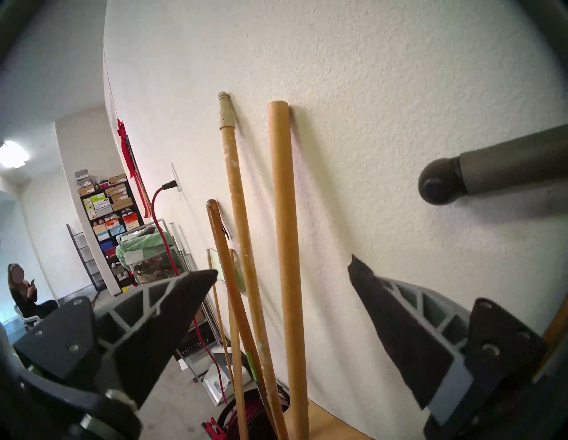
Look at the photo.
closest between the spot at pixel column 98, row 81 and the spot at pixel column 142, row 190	The spot at pixel column 142, row 190
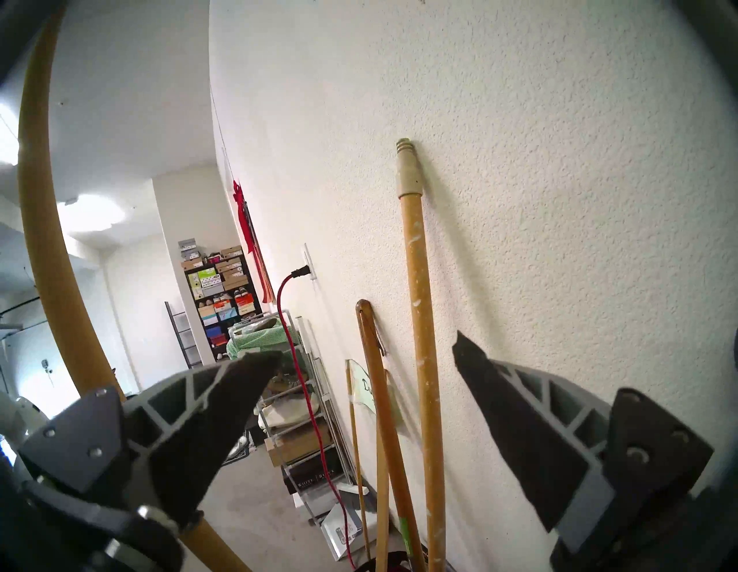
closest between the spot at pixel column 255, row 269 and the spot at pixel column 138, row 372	The spot at pixel column 255, row 269
